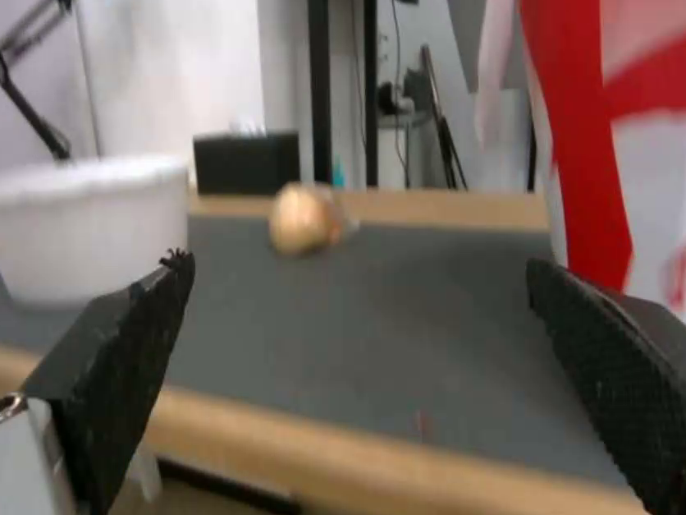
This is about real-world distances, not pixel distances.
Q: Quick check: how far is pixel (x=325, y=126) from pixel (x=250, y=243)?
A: Roughly 55.0 cm.
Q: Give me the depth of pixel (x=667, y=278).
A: Roughly 20.2 cm.
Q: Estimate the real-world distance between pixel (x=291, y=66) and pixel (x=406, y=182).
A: Roughly 113.5 cm.
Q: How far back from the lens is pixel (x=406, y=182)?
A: Roughly 210.8 cm.
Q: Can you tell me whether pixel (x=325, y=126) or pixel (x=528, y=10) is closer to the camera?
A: Pixel (x=528, y=10).
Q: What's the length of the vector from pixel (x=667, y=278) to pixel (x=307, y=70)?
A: Roughly 107.9 cm.
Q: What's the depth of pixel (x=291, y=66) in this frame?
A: Roughly 107.9 cm.
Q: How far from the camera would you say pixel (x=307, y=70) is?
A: Roughly 116.2 cm.
